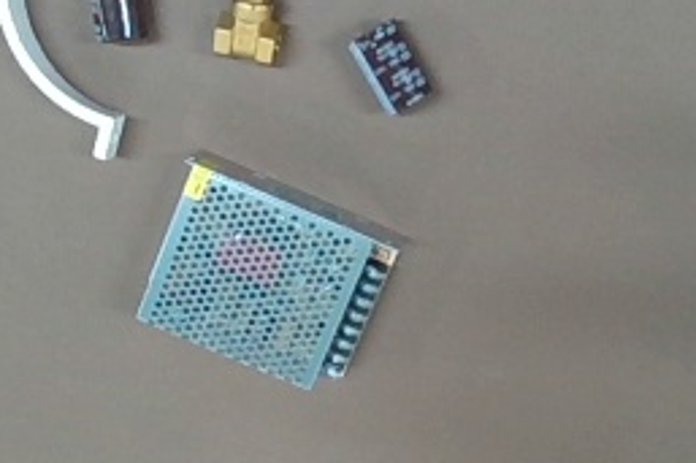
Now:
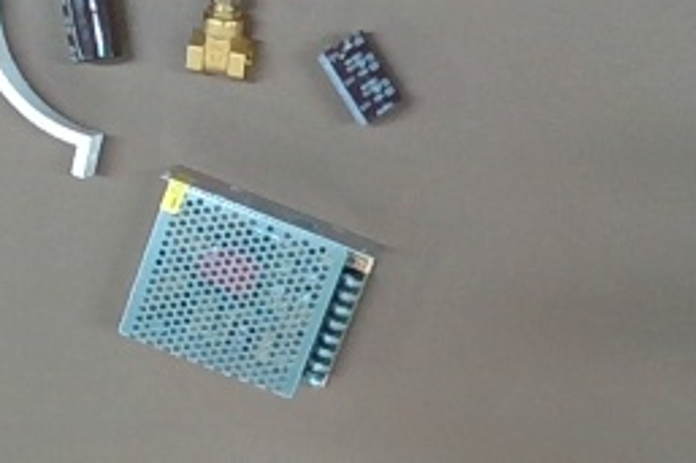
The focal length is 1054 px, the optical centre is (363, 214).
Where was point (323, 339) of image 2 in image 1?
[344, 331]
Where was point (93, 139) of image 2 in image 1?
[115, 121]
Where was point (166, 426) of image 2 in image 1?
[181, 412]
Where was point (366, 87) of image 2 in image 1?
[397, 77]
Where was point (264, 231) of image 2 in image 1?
[287, 220]
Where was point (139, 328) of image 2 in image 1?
[157, 315]
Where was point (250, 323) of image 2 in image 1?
[271, 313]
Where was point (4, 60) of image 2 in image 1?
[26, 38]
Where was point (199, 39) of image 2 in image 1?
[227, 22]
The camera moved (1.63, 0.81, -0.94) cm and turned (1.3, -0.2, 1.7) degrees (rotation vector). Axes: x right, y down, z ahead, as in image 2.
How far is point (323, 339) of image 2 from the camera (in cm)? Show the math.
In image 1: (344, 331)
Lens distortion: small
With the camera's turn undone = (344, 331) rotated by (-1.3, 0.2, -1.7) degrees = (351, 356)
Shift in x = 351 - 323 = 28 px
Pixels from centre = 351 - 363 = -12 px
Depth = (focal length * move right - pixels from centre * move ahead) / shift = (1054 * 1.63 - (-12) * (-0.94)) / 28 = (1718.02 - 11.28) / 28 = 1706.74 / 28 = 61.0 cm
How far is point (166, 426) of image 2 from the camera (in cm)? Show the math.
In image 1: (181, 412)
Lens distortion: small
With the camera's turn undone = (181, 412) rotated by (-1.3, 0.2, -1.7) degrees = (190, 442)
Shift in x = 190 - 166 = 24 px
Pixels from centre = 190 - 363 = -173 px
Depth = (focal length * move right - pixels from centre * move ahead) / shift = (1054 * 1.63 - (-173) * (-0.94)) / 24 = (1718.02 - 162.62) / 24 = 1555.4 / 24 = 64.8 cm
